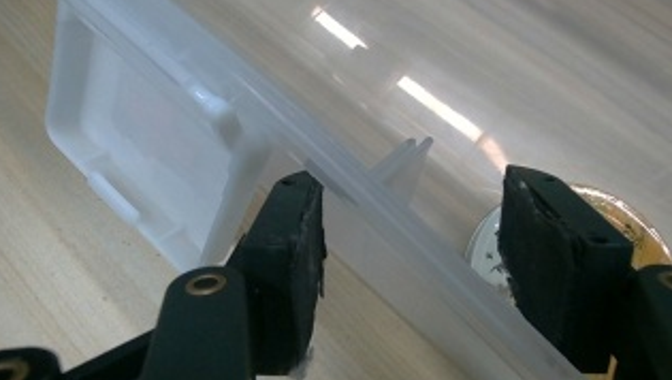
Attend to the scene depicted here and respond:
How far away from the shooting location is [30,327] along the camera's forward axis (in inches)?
6.97

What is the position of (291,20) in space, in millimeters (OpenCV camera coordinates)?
(-21, -80, 219)

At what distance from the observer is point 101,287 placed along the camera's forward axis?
18.1 centimetres

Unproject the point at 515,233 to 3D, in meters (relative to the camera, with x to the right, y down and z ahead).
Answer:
(0.037, 0.009, 0.094)

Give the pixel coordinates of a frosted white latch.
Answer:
[129, 163]

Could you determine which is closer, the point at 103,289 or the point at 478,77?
the point at 103,289

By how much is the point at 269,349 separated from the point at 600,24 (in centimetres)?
21.8

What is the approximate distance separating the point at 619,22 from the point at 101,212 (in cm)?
24.6

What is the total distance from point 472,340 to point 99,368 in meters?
0.132

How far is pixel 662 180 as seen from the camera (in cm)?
18.2

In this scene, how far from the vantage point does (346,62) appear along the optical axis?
20.9cm

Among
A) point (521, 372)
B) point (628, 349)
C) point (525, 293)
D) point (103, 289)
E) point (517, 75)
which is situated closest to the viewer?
point (628, 349)

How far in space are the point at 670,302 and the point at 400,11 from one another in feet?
0.616

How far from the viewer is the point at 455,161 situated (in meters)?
0.190

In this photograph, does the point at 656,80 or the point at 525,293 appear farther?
the point at 656,80

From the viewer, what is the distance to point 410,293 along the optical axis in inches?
6.80

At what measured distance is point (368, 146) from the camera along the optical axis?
0.194 m

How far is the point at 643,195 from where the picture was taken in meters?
0.180
